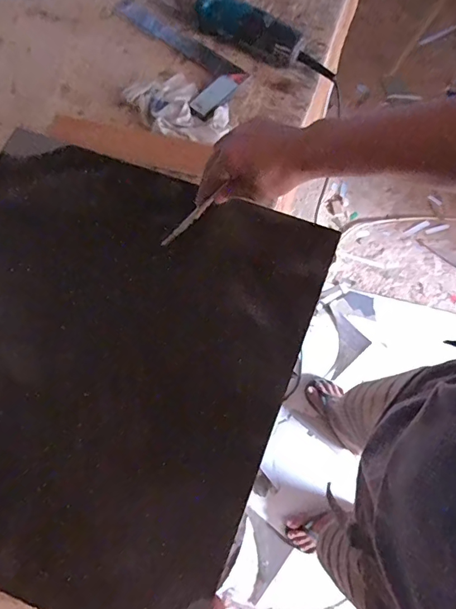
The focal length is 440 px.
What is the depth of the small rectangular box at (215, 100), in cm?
73.2
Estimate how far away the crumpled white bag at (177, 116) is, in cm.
71.4
